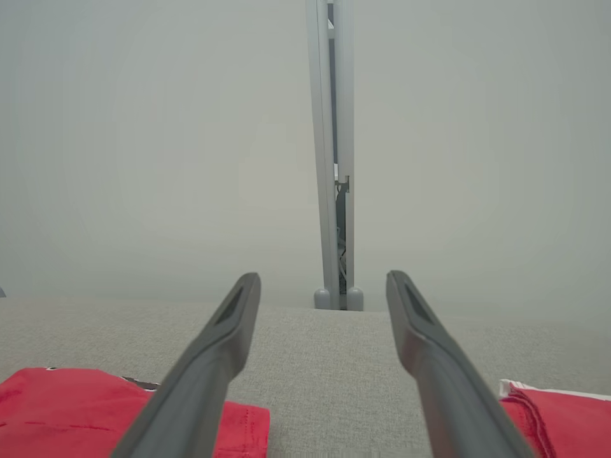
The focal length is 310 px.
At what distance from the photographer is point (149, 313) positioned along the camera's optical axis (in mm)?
470

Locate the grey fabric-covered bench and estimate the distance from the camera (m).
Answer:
[321, 355], 0.341 m

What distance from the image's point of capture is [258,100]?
62.1cm

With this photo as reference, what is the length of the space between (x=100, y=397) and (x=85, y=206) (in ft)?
2.29

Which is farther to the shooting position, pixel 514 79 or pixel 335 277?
pixel 335 277

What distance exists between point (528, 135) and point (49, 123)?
971 millimetres

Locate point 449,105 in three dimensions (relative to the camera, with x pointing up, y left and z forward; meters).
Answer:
(0.219, -0.255, 0.561)

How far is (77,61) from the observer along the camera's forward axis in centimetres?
65.6

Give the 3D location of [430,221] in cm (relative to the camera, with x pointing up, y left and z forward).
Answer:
(1.6, -25.5, 63.5)

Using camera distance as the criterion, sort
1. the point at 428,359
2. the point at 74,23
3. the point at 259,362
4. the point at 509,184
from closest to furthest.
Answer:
the point at 428,359 < the point at 259,362 < the point at 509,184 < the point at 74,23

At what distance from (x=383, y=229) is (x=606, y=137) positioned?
41.8 centimetres

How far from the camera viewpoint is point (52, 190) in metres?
0.77

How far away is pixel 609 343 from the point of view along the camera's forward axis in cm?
35.0

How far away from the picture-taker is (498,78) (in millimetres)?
530

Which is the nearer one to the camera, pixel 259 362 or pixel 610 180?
pixel 259 362

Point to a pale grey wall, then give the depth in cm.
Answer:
[103,159], 72.0 cm

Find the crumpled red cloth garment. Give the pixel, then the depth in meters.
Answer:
(72, 406), 0.208 meters

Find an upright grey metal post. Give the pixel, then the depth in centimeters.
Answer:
[330, 159], 63.8 centimeters

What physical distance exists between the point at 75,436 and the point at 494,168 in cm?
67.5

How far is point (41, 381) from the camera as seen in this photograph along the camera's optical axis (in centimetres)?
25.3

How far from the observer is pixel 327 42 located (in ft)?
1.89
